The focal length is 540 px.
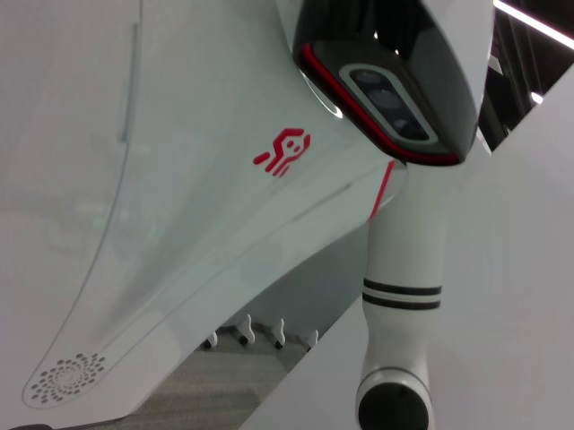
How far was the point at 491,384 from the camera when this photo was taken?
0.757 metres

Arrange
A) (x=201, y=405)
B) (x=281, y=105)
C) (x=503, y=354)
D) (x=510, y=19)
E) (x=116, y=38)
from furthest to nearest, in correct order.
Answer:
(x=510, y=19) > (x=201, y=405) > (x=503, y=354) > (x=281, y=105) > (x=116, y=38)

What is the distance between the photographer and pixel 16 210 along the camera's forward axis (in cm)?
21.9

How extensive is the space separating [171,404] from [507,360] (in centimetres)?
172.6

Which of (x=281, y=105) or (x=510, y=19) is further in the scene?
(x=510, y=19)

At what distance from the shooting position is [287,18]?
0.758 feet

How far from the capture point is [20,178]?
211 millimetres

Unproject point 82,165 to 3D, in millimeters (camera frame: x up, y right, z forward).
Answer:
(21, -85, 222)

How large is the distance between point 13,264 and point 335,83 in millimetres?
159

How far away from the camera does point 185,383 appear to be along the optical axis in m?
2.322

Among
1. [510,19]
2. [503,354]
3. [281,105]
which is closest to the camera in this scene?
[281,105]

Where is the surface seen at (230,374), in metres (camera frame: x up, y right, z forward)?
(-0.750, -0.294, 2.597)

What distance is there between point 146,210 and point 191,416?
85.14 inches

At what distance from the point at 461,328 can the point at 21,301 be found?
2.198 ft

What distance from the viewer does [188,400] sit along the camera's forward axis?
227.3 cm

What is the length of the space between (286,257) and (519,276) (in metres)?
0.501

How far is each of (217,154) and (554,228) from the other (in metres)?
0.642

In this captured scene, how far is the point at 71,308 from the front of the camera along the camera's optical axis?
270 millimetres

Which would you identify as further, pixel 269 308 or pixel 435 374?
pixel 269 308

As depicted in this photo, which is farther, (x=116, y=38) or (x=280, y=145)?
(x=280, y=145)

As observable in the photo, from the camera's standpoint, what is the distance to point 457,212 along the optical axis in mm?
835

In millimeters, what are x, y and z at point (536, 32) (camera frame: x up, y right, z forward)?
(1257, 1662, 3736)

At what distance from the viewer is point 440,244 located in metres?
0.491
